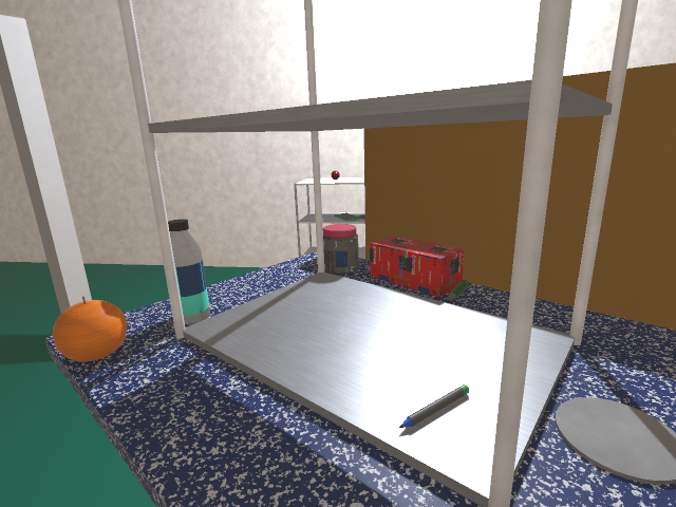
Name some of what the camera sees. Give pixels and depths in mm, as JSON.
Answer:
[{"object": "coaster", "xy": [619, 439], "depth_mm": 346}, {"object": "bottle", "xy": [189, 273], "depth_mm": 588}, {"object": "pen", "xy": [435, 406], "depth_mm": 375}, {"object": "jar", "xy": [340, 248], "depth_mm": 783}]

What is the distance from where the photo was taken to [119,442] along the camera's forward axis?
14.80 inches

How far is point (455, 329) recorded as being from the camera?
54.0 cm

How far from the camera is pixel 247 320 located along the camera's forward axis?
588mm

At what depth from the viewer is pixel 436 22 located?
246.9 centimetres

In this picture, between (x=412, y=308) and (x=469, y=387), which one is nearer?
(x=469, y=387)

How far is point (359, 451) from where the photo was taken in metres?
0.349

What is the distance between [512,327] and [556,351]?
0.986 feet

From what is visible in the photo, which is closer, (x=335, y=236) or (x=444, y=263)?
(x=444, y=263)

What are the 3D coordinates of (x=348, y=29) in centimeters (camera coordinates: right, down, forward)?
(6.7, -150.9, 256.6)

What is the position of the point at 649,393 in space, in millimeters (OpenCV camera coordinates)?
(335, 151, 412)

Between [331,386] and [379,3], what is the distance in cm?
274.1

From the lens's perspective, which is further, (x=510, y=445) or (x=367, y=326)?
(x=367, y=326)

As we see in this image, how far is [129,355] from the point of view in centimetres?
52.3

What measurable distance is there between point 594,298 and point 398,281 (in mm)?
402

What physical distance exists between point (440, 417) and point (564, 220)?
584 millimetres

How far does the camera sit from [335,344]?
0.510 m

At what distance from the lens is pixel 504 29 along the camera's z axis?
2418 millimetres
